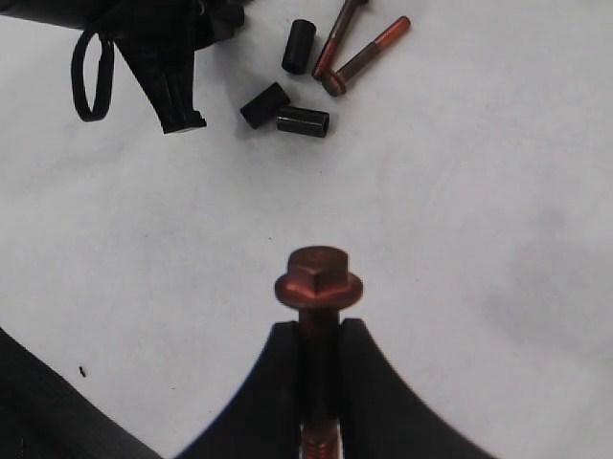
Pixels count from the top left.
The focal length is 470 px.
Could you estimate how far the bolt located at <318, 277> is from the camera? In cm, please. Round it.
Roughly 9 cm.

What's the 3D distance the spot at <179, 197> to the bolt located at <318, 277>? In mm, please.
I'd say 274 mm.

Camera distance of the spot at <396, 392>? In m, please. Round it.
The spot at <396, 392> sits about 0.08 m away.

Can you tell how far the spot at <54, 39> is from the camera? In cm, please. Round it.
It's roughly 40 cm from the lens.

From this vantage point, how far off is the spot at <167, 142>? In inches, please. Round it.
14 in from the camera.

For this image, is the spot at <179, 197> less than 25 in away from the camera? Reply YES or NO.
YES.

